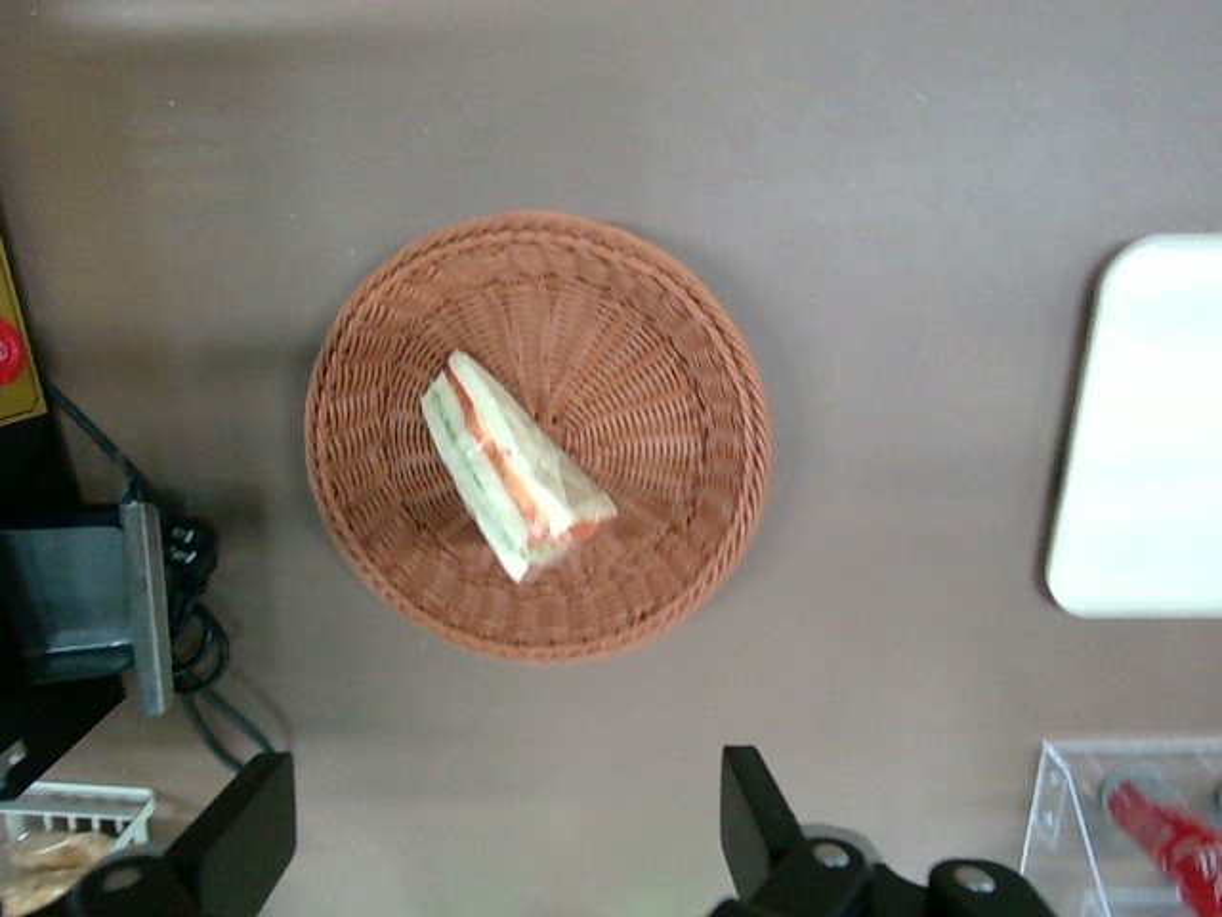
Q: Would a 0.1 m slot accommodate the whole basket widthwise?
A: no
